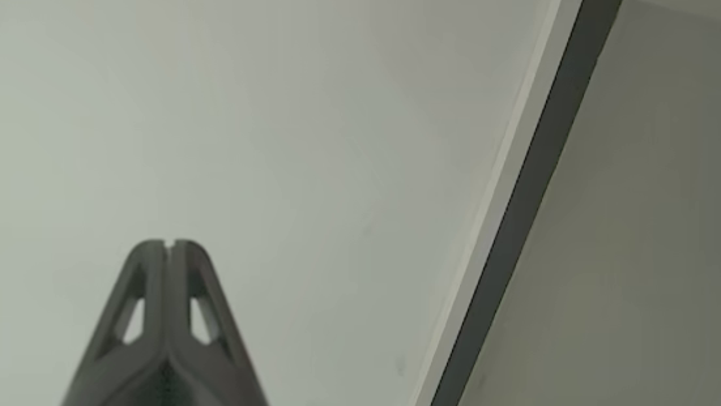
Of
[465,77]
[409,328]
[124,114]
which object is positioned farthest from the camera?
[409,328]

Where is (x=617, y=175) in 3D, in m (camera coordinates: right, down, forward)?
(0.241, -0.026, 0.713)

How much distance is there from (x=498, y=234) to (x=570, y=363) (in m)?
0.154

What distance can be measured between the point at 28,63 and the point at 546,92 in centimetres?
51.7

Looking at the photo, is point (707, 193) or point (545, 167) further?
point (545, 167)

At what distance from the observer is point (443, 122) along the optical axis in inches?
28.21

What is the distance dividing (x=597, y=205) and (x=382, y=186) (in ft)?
0.697

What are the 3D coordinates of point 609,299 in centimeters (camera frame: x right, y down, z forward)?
(23.4, 9.6, 70.9)

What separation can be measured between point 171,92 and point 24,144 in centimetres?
15.8

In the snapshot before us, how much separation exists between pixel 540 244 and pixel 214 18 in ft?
1.479

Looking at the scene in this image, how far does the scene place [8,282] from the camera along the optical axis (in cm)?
63.7

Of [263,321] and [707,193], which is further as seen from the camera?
[263,321]

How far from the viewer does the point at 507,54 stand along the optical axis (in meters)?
0.703

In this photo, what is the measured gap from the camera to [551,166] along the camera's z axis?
0.781 metres

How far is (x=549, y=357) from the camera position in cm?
77.6

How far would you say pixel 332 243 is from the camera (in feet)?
2.441

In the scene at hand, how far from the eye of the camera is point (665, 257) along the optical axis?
0.656m

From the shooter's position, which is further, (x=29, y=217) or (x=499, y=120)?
(x=499, y=120)

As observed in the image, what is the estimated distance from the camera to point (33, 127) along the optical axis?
57.3 centimetres

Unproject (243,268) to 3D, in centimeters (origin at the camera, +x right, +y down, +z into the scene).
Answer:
(-13.2, 7.5, 72.3)

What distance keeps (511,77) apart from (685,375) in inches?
12.36

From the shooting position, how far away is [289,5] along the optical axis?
60.6cm

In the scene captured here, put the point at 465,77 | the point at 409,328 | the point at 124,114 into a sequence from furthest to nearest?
1. the point at 409,328
2. the point at 465,77
3. the point at 124,114
